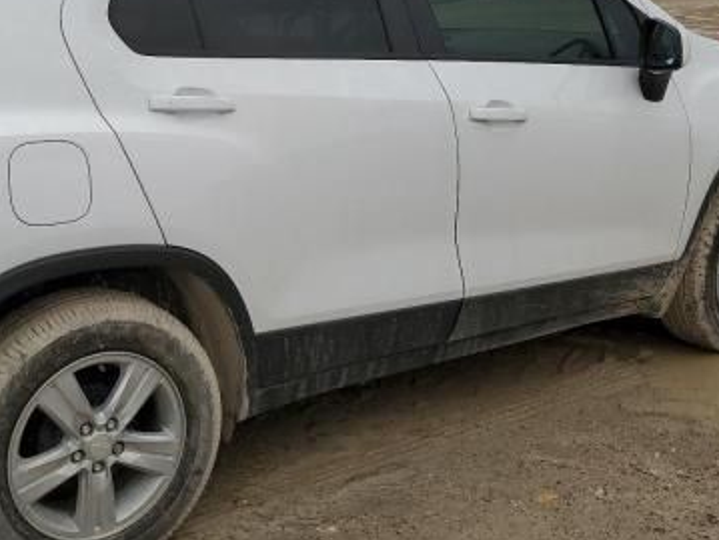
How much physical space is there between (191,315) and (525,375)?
1691mm

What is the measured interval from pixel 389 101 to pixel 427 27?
0.34 m

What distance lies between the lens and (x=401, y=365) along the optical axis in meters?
3.29

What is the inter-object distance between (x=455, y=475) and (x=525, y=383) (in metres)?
0.82

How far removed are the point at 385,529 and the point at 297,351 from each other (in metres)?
0.56

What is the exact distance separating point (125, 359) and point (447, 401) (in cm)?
160

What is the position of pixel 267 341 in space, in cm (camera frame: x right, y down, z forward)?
(-25, 19, 290)

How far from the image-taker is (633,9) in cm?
377

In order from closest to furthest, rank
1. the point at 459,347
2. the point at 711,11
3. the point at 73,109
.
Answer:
1. the point at 73,109
2. the point at 459,347
3. the point at 711,11

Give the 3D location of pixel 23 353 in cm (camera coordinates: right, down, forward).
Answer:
(-79, 20, 244)

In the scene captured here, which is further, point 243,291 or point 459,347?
point 459,347

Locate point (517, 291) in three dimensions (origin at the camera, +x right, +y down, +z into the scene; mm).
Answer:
(507, 65, 3495)

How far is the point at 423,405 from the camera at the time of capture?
3873 mm

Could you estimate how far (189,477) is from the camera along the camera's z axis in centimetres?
282

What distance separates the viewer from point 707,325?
13.9 ft

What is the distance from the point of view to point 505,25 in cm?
343

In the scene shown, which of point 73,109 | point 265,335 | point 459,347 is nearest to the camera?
point 73,109

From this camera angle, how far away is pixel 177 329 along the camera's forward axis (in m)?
2.70

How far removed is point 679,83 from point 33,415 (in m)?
2.58

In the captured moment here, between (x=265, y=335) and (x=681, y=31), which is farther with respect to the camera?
(x=681, y=31)

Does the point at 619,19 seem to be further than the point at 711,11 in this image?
No

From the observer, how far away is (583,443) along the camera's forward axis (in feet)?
11.8

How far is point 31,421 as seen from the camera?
2.56 m
